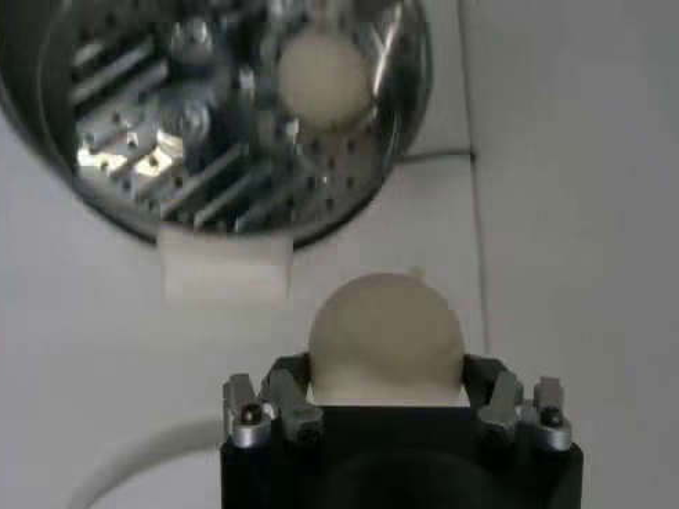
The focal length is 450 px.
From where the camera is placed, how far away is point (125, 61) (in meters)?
0.37

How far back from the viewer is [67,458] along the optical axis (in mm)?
432

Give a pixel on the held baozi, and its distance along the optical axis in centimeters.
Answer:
(385, 342), 21.4 centimeters

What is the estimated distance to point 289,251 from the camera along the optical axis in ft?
1.01

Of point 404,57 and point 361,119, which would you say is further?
point 361,119

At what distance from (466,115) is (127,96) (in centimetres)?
40.9

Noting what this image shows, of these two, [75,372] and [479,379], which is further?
[75,372]

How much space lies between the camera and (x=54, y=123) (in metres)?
0.35

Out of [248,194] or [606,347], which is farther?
[606,347]

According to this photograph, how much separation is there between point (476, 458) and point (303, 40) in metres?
0.33

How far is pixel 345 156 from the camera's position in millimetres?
388

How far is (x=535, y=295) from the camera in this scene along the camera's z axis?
554 millimetres

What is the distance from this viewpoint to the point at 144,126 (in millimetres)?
364

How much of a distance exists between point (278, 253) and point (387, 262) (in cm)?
24.5

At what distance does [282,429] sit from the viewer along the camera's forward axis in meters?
0.15

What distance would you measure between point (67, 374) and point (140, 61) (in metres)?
0.30

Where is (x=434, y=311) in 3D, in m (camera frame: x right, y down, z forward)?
(0.048, 0.028, 0.223)

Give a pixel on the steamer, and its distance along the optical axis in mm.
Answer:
(125, 126), 361 mm

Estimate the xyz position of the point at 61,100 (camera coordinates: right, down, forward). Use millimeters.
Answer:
(-211, -117, 355)
